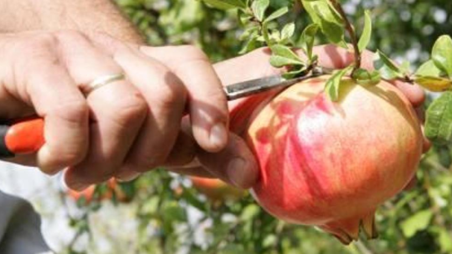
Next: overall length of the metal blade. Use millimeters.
59
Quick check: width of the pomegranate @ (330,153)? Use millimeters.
88
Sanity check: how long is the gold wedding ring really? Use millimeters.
23
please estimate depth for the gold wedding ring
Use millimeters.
776
